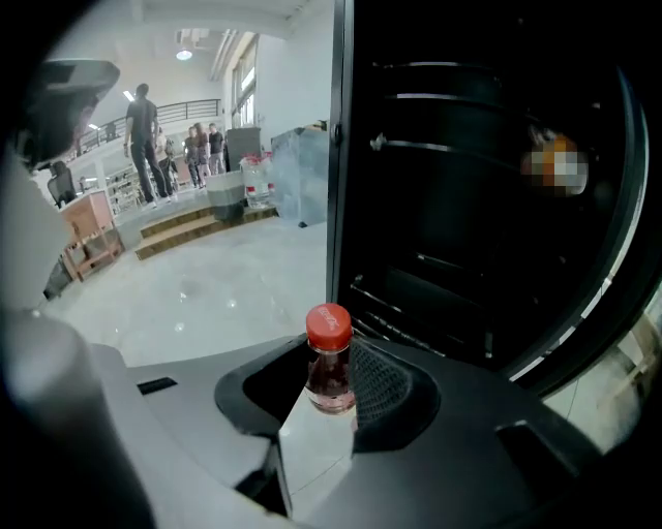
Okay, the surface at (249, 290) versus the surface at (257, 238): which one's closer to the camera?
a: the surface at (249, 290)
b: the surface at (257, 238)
a

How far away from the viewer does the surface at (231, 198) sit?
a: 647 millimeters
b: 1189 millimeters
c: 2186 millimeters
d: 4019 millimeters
b

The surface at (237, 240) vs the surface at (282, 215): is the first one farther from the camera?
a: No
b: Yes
a

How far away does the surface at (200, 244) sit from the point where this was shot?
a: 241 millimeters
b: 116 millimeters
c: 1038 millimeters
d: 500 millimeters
c

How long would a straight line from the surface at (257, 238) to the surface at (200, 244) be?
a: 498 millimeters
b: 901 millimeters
a

